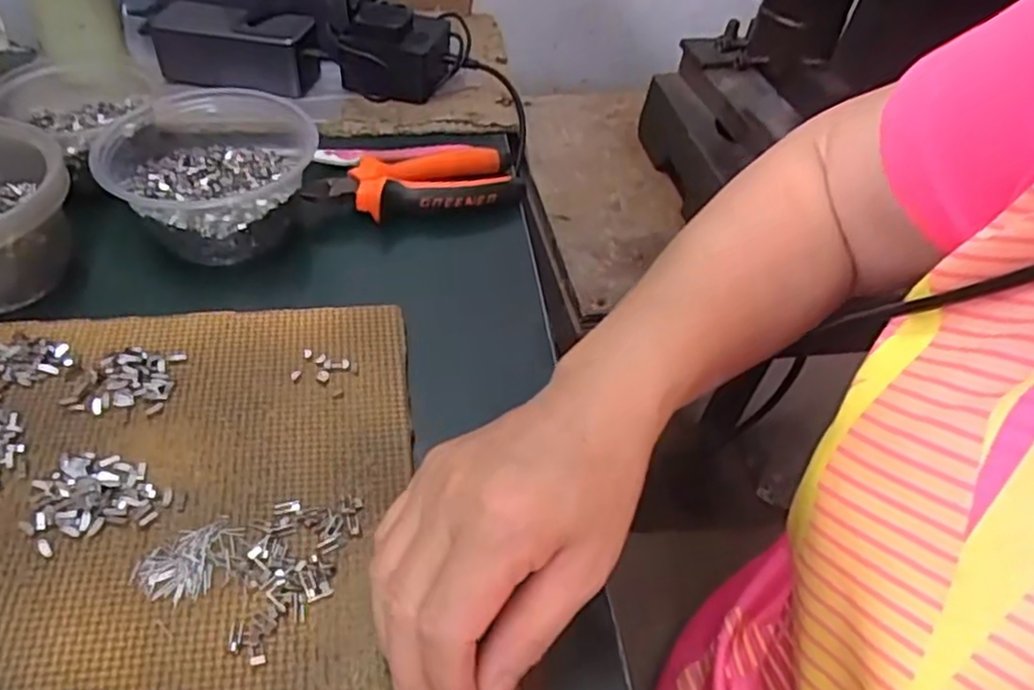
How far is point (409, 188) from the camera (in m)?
0.50
